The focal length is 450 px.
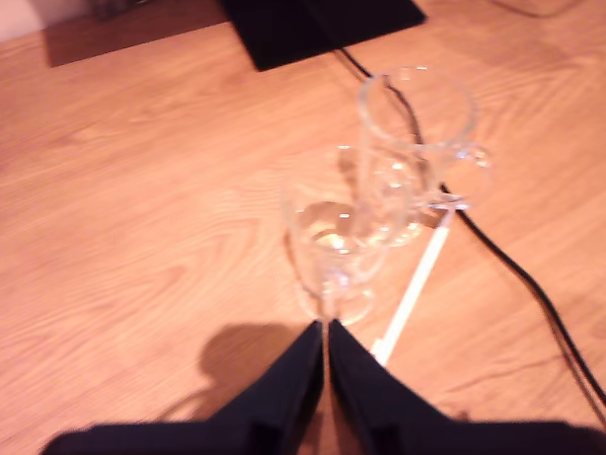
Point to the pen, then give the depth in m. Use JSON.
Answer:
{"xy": [414, 295], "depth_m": 0.298}

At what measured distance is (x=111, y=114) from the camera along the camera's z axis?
400mm

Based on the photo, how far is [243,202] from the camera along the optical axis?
0.348 meters

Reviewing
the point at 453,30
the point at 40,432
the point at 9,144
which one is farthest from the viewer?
the point at 453,30

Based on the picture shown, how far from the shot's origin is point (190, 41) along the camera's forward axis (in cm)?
45.0

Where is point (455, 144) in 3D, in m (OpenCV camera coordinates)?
(0.079, -0.043, 0.231)

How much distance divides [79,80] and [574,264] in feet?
1.459

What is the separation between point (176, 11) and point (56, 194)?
0.790ft

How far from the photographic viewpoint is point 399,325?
287 mm

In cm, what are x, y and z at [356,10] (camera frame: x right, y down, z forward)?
(5.5, -22.1, 46.1)

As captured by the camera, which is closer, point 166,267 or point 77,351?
point 77,351

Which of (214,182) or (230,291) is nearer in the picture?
(230,291)

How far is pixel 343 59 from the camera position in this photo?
431 mm

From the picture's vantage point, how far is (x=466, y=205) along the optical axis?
33.5cm

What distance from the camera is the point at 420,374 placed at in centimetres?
27.7

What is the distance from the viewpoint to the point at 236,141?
1.248ft

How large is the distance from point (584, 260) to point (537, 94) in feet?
0.548

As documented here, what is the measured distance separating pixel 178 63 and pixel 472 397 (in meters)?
0.379
